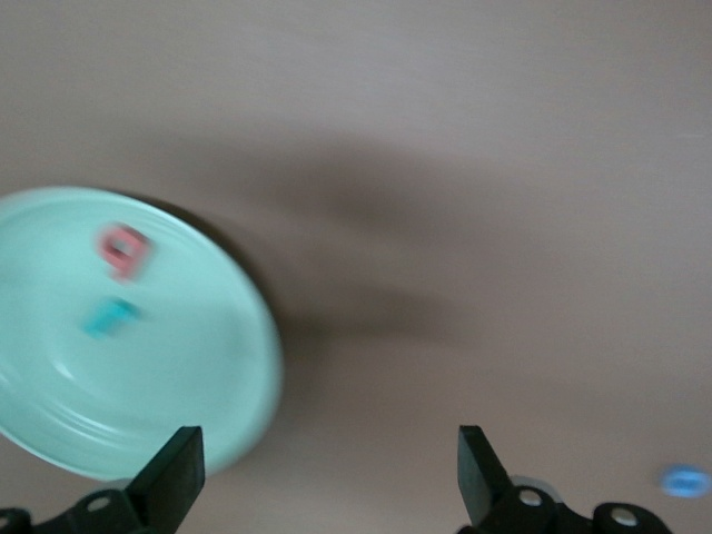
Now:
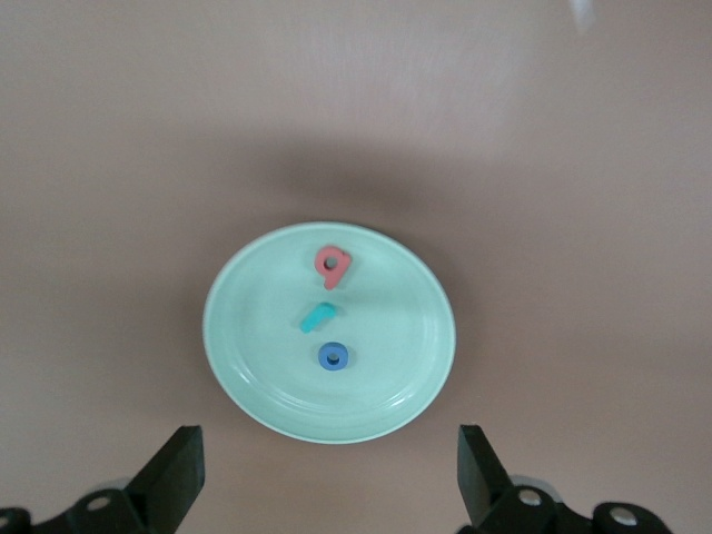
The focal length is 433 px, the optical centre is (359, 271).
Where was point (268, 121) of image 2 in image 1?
[32, 46]
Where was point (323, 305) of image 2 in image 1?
[116, 303]
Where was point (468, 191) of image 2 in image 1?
[304, 173]
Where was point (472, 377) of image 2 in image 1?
[312, 411]
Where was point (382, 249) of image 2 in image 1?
[184, 237]
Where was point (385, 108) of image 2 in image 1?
[192, 48]
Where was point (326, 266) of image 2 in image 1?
[117, 252]
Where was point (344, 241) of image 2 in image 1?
[137, 222]
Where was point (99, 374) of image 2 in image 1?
out of view
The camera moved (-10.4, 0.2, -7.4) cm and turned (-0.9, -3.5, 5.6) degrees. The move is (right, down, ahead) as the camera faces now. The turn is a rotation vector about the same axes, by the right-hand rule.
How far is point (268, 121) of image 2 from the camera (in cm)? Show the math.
Same point in image 1: (32, 46)
Lens distortion: small
Without the rotation = (32, 46) rotated by (0.9, 3.5, -5.6) degrees = (50, 78)
Parallax in x = 50 − 268 = -218 px
Pixels from centre = 50 − 359 = -309 px
Depth = (focal length × move right − pixels from centre × move ahead) ÷ parallax = (433 × (-10.4) − (-309) × (-7.4)) ÷ (-218) = (-4503.2 − 2286.6) ÷ (-218) = -6789.8 ÷ (-218) = 31.1 cm
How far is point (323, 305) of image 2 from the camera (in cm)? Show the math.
Same point in image 1: (116, 303)
Lens distortion: small
Without the rotation = (116, 303) rotated by (0.9, 3.5, -5.6) degrees = (154, 317)
Parallax in x = 154 − 323 = -169 px
Pixels from centre = 154 − 359 = -205 px
Depth = (focal length × move right − pixels from centre × move ahead) ÷ parallax = (433 × (-10.4) − (-205) × (-7.4)) ÷ (-169) = (-4503.2 − 1517) ÷ (-169) = -6020.2 ÷ (-169) = 35.6 cm
